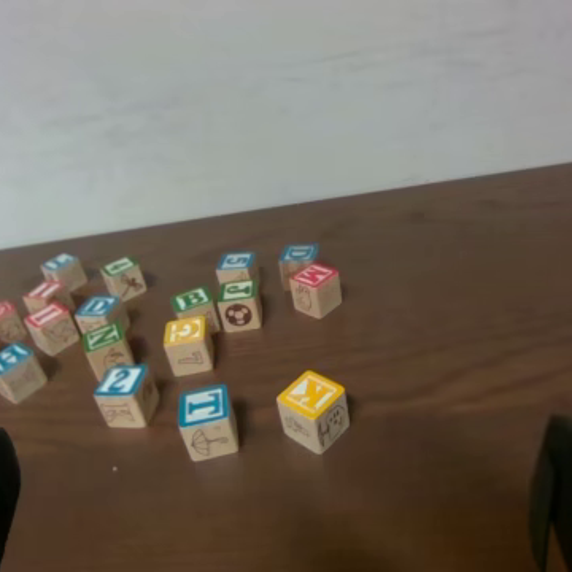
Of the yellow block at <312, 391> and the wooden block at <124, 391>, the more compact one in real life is the yellow block.
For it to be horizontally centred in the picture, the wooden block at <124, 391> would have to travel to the right.
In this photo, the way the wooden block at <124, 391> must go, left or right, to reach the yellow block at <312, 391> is right.
